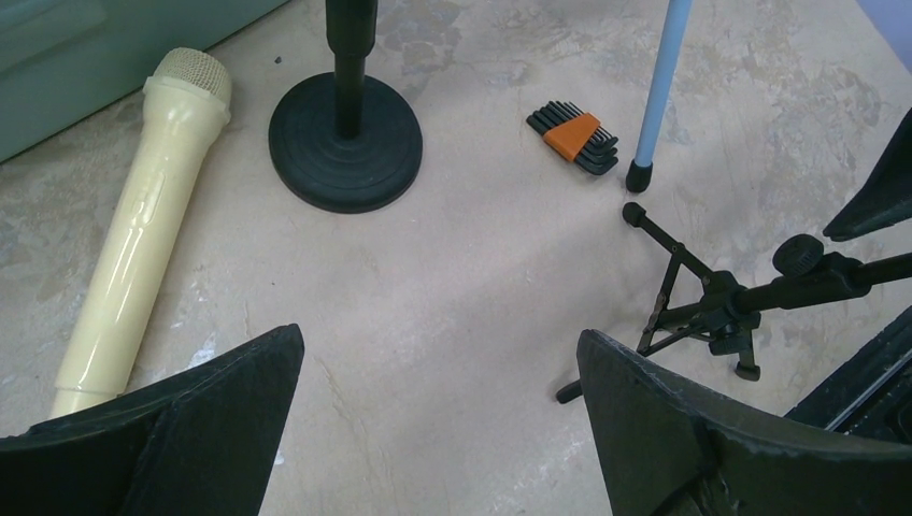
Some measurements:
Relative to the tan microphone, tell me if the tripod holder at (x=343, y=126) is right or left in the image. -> Right
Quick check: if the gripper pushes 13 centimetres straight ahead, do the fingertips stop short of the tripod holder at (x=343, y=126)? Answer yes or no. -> Yes
